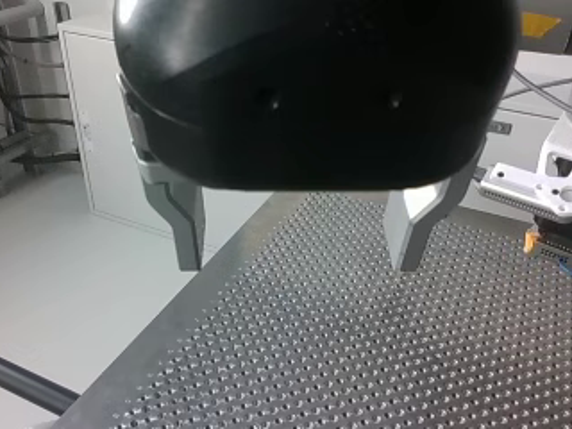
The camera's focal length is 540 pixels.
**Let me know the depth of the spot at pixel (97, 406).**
557 mm

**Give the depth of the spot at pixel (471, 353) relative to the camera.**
663 mm

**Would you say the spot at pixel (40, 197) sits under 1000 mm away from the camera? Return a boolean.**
False

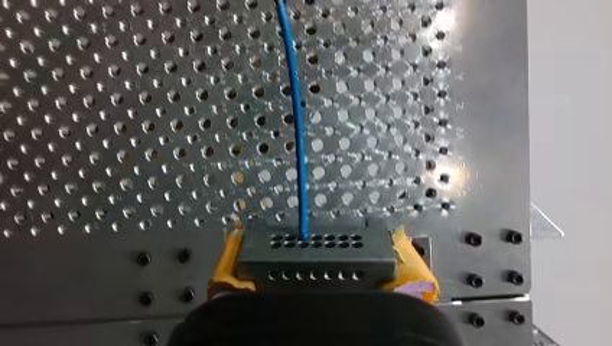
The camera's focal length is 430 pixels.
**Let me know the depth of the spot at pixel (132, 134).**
312 mm

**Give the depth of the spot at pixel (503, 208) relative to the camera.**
318 mm

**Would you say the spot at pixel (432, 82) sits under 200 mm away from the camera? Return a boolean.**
False

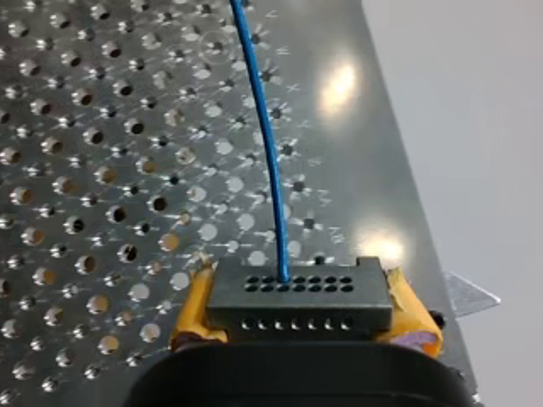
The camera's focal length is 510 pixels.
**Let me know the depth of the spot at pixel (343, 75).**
271 mm

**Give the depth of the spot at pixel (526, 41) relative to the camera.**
297 mm

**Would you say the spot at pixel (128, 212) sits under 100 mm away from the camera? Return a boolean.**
False

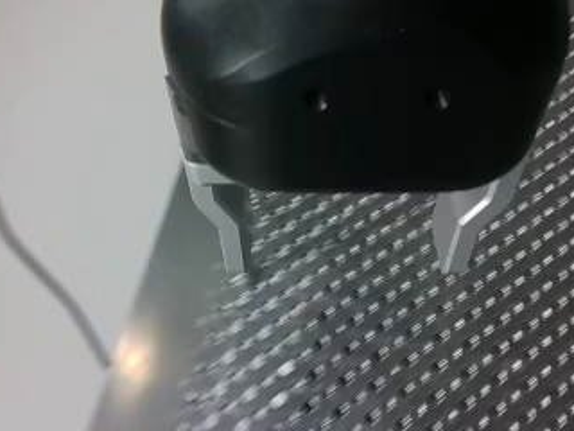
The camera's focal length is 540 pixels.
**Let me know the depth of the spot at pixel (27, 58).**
484 mm

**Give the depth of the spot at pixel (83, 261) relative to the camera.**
395 mm

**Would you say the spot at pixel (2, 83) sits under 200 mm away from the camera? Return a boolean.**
False

